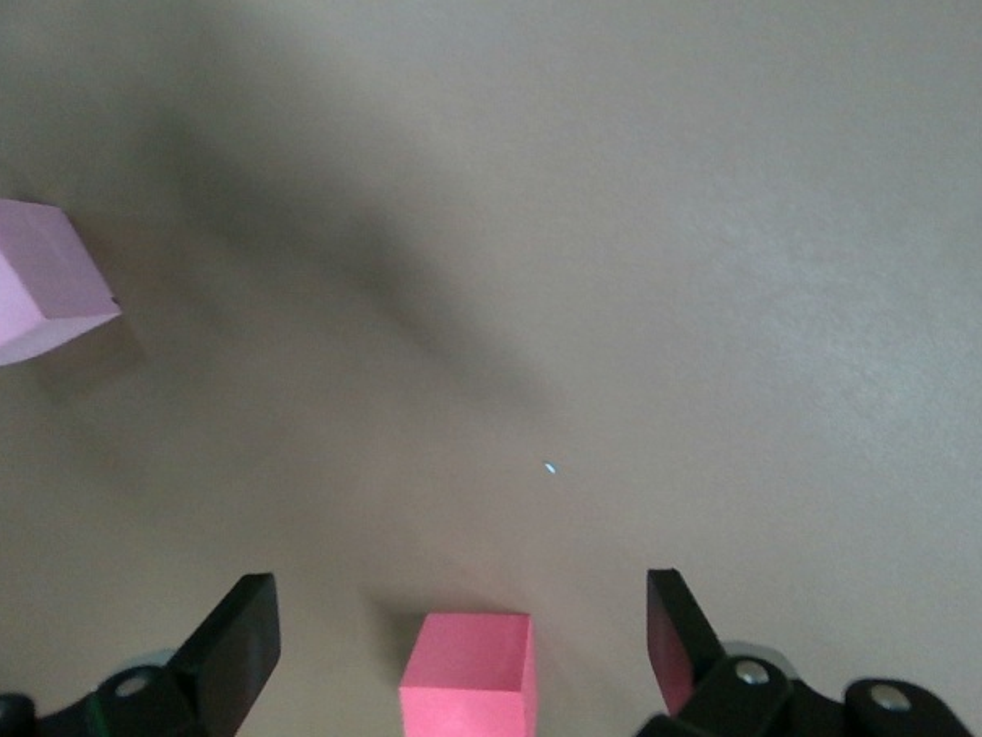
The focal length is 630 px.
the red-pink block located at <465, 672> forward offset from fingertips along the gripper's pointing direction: 0.122m.
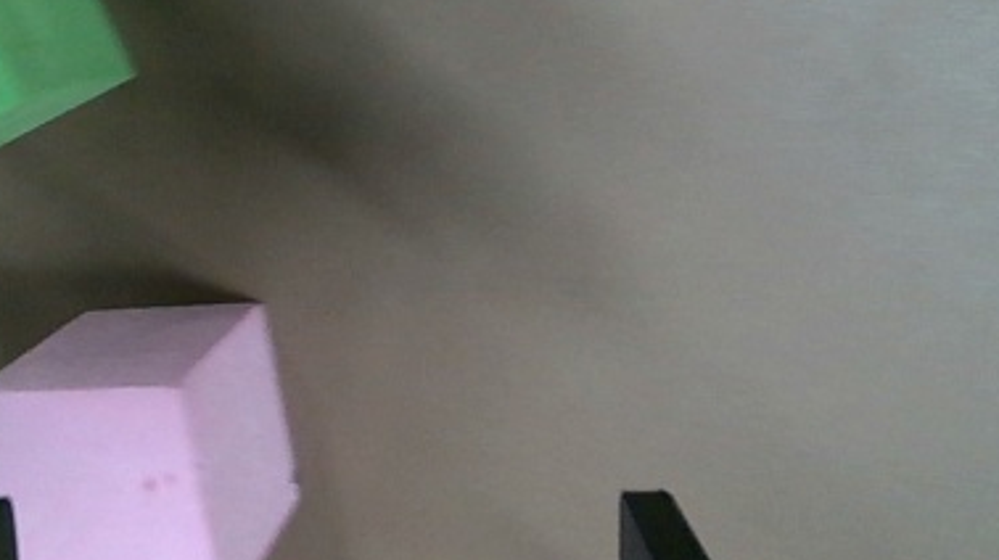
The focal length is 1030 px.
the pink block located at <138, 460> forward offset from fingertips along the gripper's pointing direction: 0.079m.
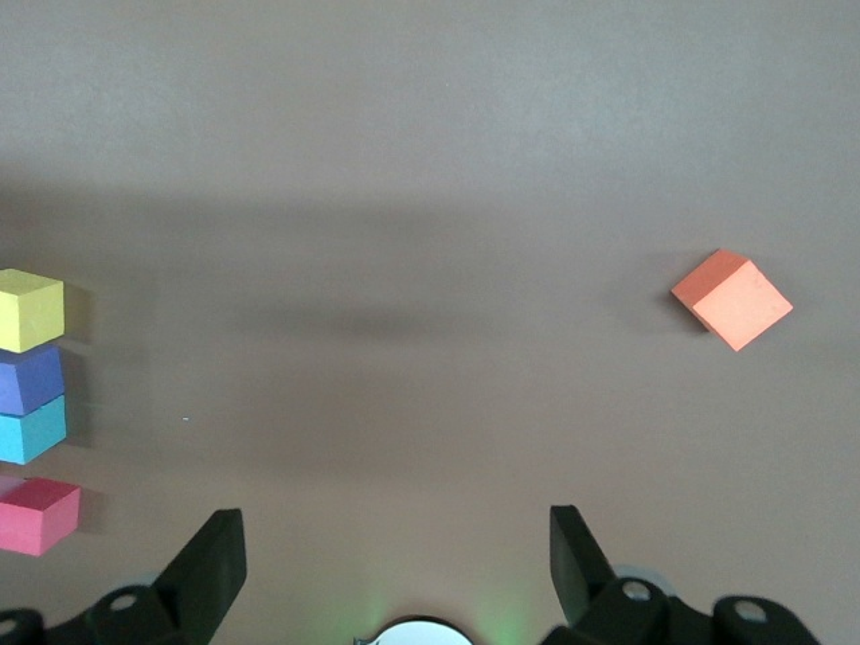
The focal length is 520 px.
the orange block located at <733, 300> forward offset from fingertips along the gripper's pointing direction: 0.296m.
